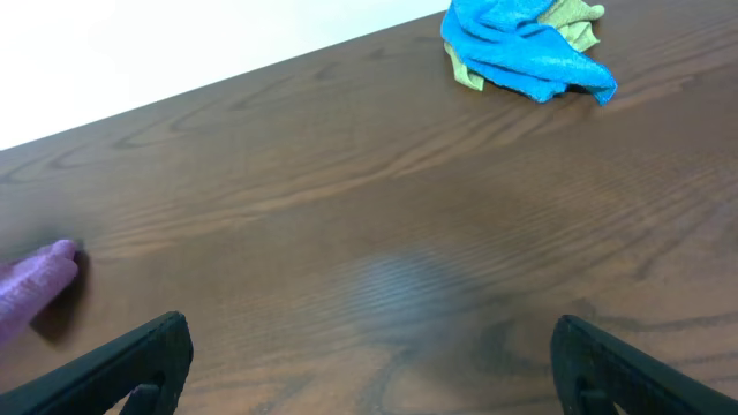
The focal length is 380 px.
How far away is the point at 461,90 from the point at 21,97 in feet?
2.332

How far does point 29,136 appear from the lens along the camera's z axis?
2.173ft

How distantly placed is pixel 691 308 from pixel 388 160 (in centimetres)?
28.8

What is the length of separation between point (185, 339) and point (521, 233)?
29.4cm

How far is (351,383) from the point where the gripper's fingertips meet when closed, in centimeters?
20.5

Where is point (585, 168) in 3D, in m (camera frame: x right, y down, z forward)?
(0.209, -0.035, 0.355)

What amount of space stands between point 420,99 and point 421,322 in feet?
0.984

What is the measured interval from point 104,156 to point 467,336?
22.98 inches

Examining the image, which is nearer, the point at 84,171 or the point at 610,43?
the point at 610,43

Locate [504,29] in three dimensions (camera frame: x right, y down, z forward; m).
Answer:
(0.164, -0.208, 0.438)

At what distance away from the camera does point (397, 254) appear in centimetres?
33.9

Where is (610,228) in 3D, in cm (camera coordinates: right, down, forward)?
(20.4, 1.9, 31.0)

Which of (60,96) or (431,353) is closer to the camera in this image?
(431,353)

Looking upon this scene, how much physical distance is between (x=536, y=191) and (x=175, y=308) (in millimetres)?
359

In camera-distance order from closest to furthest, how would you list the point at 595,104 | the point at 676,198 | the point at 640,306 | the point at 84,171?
1. the point at 640,306
2. the point at 676,198
3. the point at 595,104
4. the point at 84,171

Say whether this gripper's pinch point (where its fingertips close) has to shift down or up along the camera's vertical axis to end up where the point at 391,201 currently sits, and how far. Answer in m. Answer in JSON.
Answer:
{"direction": "up", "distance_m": 0.040}

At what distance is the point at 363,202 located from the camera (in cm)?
39.0

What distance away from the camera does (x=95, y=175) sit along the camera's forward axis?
1.763ft

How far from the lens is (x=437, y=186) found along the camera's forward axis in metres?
0.382

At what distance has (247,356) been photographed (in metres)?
0.307

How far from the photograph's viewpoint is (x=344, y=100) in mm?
523

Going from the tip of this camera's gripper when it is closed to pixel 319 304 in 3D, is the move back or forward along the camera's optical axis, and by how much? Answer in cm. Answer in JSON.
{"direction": "forward", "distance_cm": 22.8}

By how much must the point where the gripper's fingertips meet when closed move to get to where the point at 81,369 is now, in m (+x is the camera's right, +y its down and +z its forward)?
(-0.049, -0.006, -0.030)

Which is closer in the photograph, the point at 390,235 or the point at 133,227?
the point at 390,235

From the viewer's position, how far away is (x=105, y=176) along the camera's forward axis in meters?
0.530

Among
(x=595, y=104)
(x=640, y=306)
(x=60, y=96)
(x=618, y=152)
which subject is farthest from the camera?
(x=60, y=96)

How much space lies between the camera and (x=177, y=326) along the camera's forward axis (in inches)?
3.59
